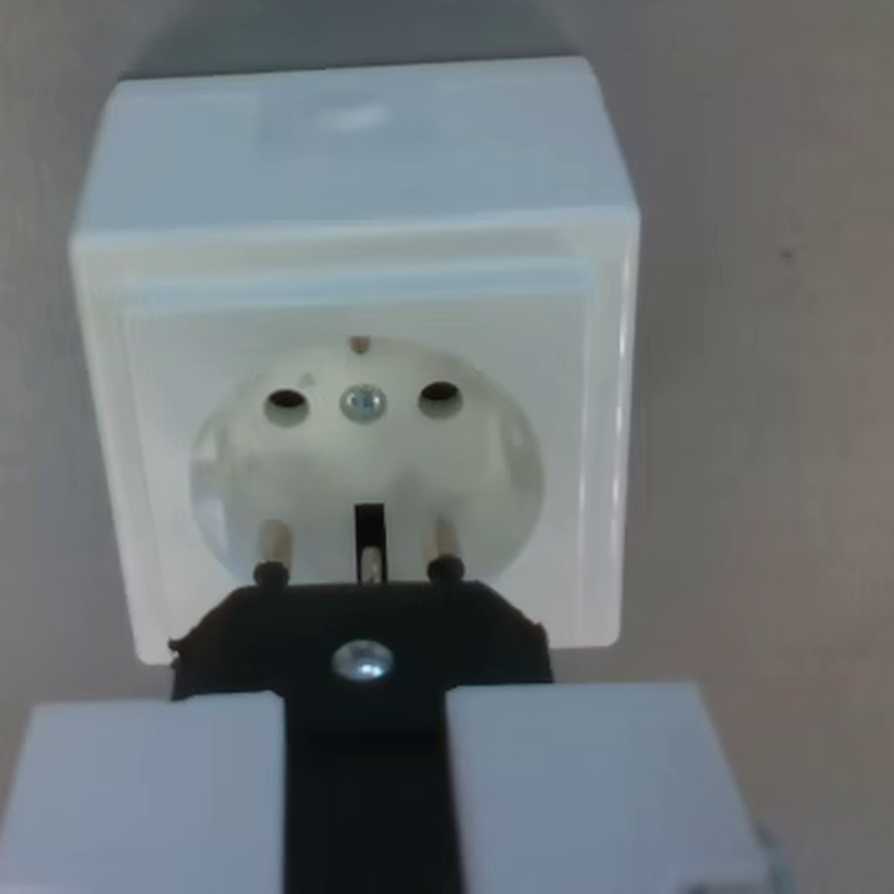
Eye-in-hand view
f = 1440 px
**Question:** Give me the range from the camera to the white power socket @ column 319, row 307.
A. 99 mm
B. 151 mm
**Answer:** B. 151 mm

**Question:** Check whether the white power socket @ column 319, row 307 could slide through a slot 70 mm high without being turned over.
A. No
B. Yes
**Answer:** B. Yes

